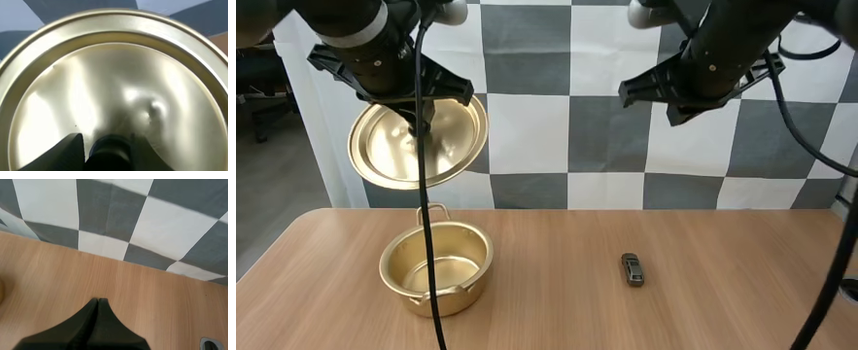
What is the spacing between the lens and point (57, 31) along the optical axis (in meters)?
0.156

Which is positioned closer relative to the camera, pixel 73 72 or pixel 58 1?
pixel 73 72

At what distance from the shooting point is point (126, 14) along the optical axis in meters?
0.152

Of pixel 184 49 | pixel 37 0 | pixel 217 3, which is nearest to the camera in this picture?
pixel 184 49

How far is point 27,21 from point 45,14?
0.135 feet

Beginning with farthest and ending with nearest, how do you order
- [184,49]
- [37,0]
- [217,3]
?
[217,3]
[37,0]
[184,49]

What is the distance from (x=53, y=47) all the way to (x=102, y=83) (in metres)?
0.038

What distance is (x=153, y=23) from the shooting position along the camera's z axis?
149 millimetres

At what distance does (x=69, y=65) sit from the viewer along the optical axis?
161 mm

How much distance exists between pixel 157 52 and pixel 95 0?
0.240 meters

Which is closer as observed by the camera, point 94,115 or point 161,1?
point 94,115

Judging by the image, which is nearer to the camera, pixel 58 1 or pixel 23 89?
pixel 23 89

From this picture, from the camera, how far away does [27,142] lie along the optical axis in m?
0.161

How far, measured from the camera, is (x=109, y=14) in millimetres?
154

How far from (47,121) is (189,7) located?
1.066ft

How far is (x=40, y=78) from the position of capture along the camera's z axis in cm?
16.3

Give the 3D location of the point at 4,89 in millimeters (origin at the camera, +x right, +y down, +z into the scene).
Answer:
(-67, 2, 156)

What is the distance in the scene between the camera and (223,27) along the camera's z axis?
0.436 m

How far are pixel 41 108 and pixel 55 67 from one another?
0.027 m

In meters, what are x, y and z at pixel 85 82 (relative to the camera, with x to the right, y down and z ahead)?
(-0.018, -0.002, 0.159)

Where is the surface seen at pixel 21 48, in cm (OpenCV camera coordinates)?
(-5.7, -2.3, 15.7)

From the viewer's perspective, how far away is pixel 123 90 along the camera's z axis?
15.6 cm
